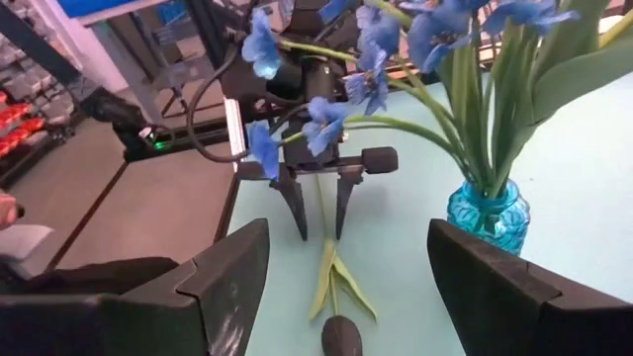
<question>Where's the green leaf at pixel (x=586, y=73) relative to you, gripper frame, all three ways (centimeters)? Roughly is fine. Reply in plain English.</question>
<answer>11 cm right, 5 cm up and 5 cm forward to reach the green leaf at pixel (x=586, y=73).</answer>
<question>For the blue vase, what's the left/right correction for the gripper (centimeters)? Roughly is fine. Tell me briefly.</question>
<answer>About 11 cm right, I think.</answer>
<question>In image terms, is the thin green stalk at pixel (x=317, y=49) left of the end effector? Return a boolean.</question>
<answer>true</answer>
<question>Along the approach axis only, how far from the fingertips to the blue vase (centimeters)? Roughly is fine. Tell me briefly.</question>
<answer>Approx. 10 cm.</answer>
<question>From the tips of the fingers, how far forward along the approach axis is the thin green stalk at pixel (x=317, y=49) (centimeters)? Roughly is fine. Tell me briefly.</question>
<answer>Estimated 25 cm.</answer>
